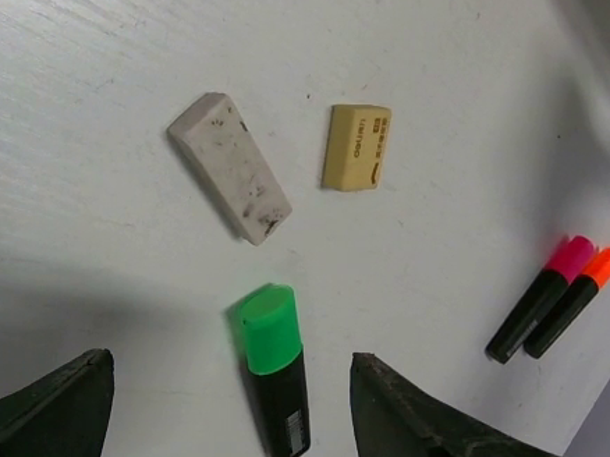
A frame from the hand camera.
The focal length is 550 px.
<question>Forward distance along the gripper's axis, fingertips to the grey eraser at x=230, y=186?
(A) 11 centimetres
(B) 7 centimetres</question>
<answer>(B) 7 centimetres</answer>
